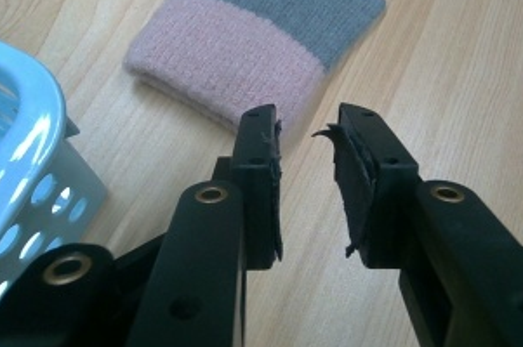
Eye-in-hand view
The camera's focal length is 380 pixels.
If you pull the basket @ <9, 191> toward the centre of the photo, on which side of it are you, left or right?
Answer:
right
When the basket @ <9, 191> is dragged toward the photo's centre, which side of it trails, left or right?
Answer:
left
